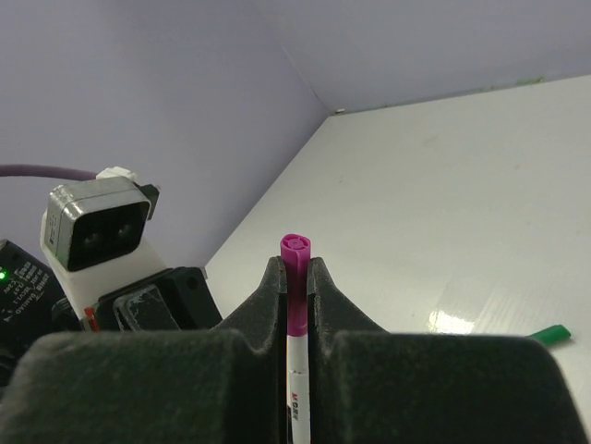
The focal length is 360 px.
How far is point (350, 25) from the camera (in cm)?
71.6
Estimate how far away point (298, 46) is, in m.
0.853
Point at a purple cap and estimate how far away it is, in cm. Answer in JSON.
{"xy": [296, 247], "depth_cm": 13.6}
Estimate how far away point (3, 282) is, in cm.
24.8
